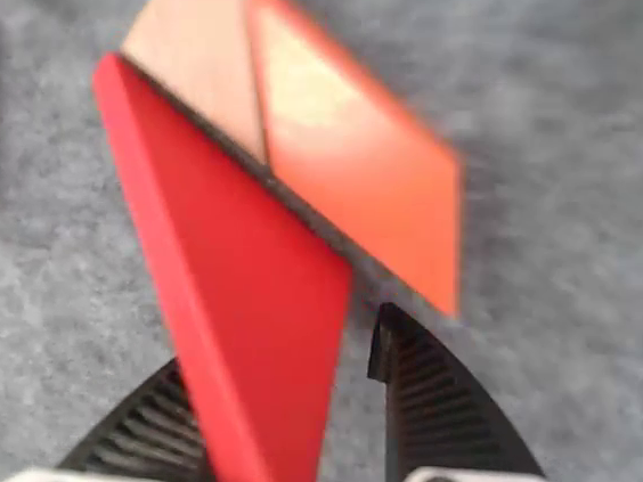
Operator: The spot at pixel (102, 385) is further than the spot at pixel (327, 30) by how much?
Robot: The gap is 3.8 cm.
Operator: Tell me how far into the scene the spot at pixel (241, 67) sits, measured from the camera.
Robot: Estimated at 9.4 cm.
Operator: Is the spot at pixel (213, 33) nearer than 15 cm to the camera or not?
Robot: Yep.
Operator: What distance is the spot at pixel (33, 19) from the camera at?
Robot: It's 9.7 cm away.
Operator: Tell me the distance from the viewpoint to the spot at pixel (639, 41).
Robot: Depth: 10.0 cm.
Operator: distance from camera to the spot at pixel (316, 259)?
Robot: The spot at pixel (316, 259) sits about 10.9 cm away.
